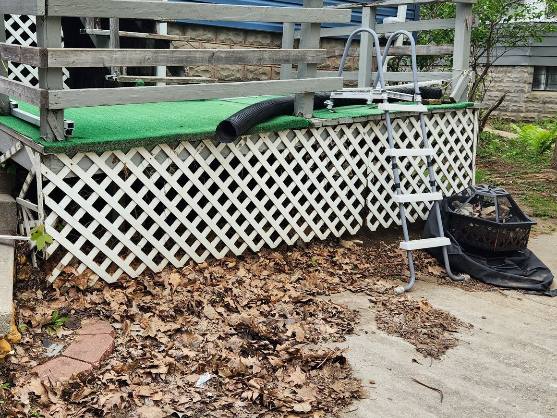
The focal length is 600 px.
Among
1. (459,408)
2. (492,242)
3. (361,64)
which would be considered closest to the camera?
(459,408)

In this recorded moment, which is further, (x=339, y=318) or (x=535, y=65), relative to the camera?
(x=535, y=65)

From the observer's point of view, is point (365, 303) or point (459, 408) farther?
point (365, 303)

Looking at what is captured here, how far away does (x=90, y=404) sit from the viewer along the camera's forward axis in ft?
8.45

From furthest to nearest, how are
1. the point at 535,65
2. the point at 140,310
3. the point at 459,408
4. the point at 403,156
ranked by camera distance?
the point at 535,65 > the point at 403,156 > the point at 140,310 > the point at 459,408

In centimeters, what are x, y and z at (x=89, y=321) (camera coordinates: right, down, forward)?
(-105, 62, 328)

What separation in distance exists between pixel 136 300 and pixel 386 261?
85.6 inches

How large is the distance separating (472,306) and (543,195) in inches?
176

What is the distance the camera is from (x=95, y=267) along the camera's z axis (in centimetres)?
359

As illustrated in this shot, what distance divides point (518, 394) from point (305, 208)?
6.95 feet

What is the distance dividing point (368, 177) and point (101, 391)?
320 cm

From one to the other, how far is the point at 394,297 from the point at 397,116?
72.5 inches

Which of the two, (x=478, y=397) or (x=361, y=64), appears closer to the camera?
(x=478, y=397)

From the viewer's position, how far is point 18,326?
3034mm

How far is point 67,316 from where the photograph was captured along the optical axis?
329cm

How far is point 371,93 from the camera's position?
5.09m

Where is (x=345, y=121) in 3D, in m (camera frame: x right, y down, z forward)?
(0.53, -0.71, 4.91)

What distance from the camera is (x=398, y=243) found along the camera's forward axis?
5.36 meters

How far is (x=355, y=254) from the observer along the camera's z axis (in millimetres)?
4962

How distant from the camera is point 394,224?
5.72 meters

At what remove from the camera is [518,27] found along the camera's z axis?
11499mm

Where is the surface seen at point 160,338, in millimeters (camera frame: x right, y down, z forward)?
(-639, 697, 3218)

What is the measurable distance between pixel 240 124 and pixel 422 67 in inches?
333
